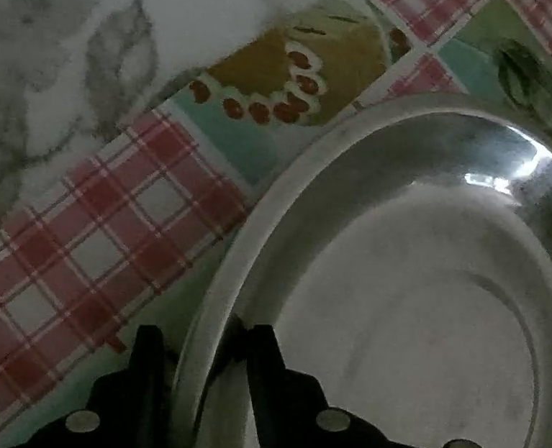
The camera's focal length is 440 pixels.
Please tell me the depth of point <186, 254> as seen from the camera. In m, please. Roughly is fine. 0.12m.
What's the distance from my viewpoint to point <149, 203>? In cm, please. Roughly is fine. 12cm.
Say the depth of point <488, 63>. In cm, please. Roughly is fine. 19cm.
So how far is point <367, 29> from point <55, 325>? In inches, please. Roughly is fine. 6in.
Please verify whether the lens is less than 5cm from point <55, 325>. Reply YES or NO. NO.
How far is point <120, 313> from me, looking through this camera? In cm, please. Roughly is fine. 11cm.
